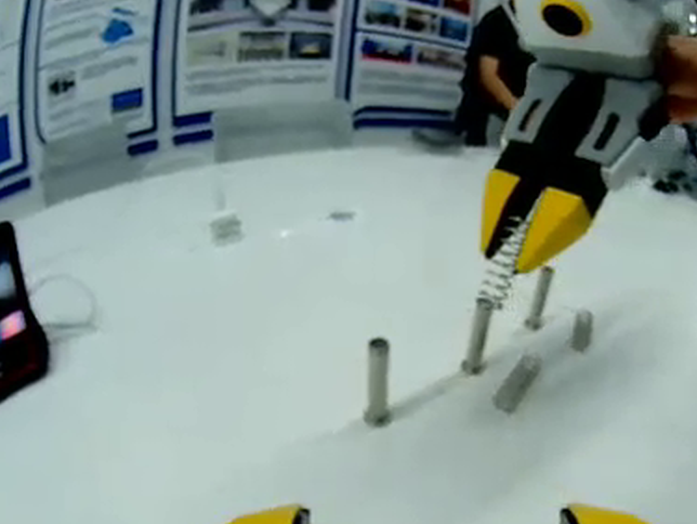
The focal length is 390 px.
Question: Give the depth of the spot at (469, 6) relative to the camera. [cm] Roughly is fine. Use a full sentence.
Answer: The spot at (469, 6) has a depth from the camera of 230 centimeters.

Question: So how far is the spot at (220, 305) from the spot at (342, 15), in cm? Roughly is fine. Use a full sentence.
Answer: The direct distance between the spot at (220, 305) and the spot at (342, 15) works out to 222 centimeters.

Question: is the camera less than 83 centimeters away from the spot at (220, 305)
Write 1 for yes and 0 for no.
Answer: 1

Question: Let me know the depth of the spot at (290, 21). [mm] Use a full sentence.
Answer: From the viewpoint of this photo, the spot at (290, 21) is 1894 millimeters away.

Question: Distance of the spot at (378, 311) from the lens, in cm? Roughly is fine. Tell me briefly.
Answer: The spot at (378, 311) sits 34 centimeters from the camera.

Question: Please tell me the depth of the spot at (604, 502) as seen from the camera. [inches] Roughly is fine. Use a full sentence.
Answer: The range from the camera to the spot at (604, 502) is 6 inches.

